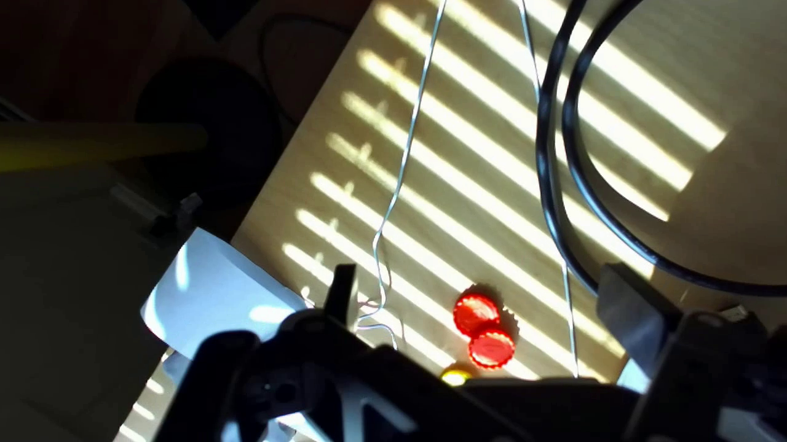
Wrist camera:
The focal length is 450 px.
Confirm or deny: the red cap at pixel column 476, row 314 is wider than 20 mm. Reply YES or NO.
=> YES
